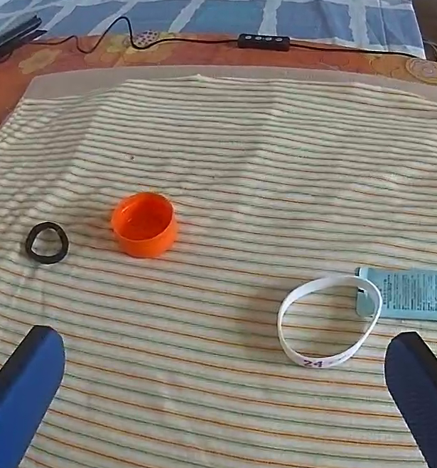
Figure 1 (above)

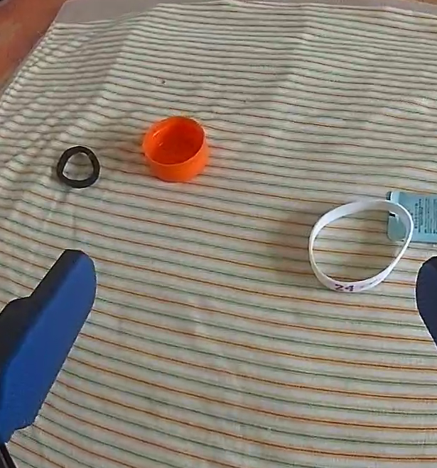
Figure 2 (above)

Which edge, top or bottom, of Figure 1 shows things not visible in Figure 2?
top
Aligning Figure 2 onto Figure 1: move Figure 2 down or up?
down
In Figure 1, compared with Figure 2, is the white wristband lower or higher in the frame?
lower
